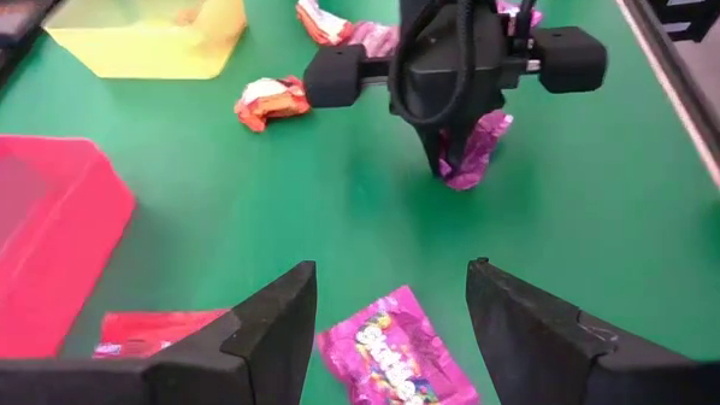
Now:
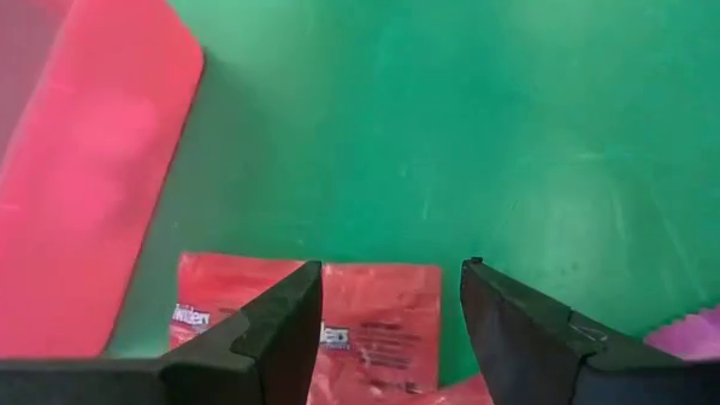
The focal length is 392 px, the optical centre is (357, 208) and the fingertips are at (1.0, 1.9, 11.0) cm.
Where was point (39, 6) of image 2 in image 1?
[33, 171]
